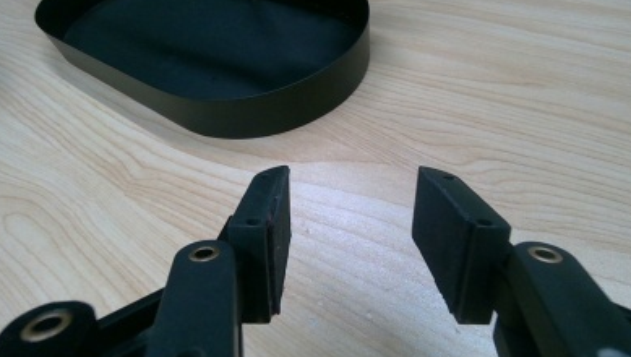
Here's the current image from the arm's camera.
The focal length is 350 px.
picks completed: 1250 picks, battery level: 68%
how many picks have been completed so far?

1250 picks

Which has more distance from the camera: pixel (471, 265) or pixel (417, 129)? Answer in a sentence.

I think pixel (417, 129).

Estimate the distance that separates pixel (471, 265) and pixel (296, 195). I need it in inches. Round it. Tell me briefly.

Best guess: 4 inches.

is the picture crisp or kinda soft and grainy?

it's a bit soft and grainy, though the main shapes are still easy to make out.

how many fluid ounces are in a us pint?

there are 16 us fluid ounces in a us pint.

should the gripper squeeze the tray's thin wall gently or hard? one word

gently

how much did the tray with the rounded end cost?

can't tell from the photo

